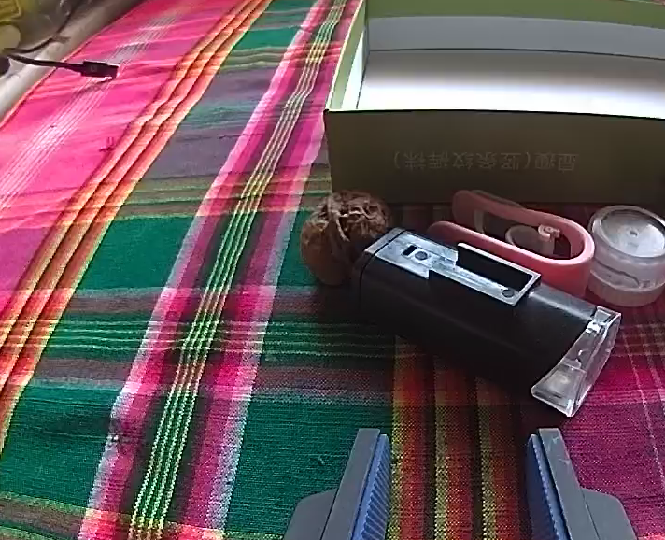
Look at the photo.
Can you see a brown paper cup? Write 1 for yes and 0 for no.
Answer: 0
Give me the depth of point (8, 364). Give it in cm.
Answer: ~17 cm.
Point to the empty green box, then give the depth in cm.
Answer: (610, 149), 17 cm
